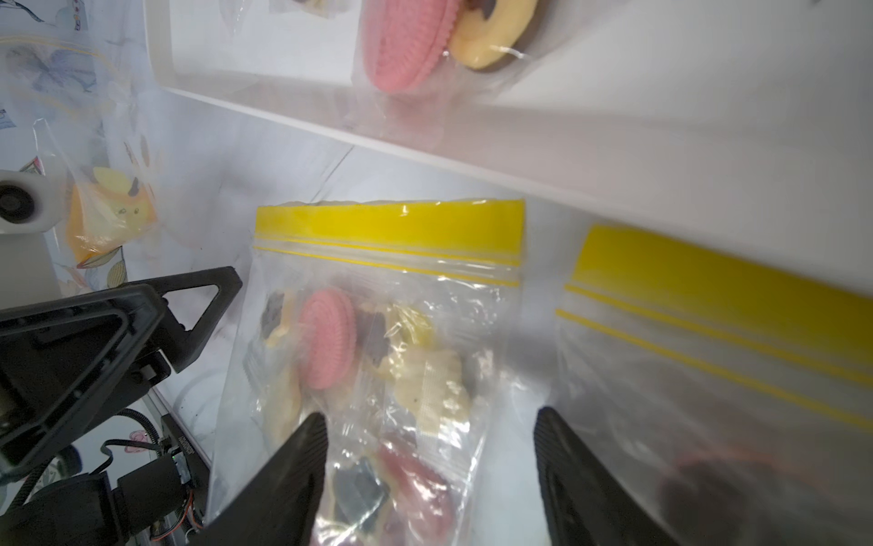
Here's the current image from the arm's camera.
Q1. Horizontally speaking, is the ziploc bag at pixel (383, 289) right of the tool tip?
(a) Yes
(b) No
A1. b

Q2. Is the gripper going to be short of the ziploc bag at pixel (383, 289) even after moving 3 centimeters in the direction it points?
(a) Yes
(b) No
A2. a

